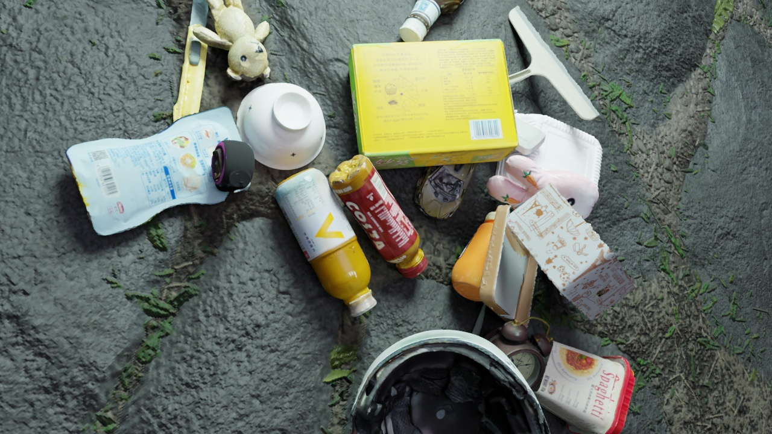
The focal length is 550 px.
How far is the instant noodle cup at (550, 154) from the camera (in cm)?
86.6
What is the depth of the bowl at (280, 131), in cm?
69.9
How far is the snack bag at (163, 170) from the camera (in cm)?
64.5
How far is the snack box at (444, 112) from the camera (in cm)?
75.0
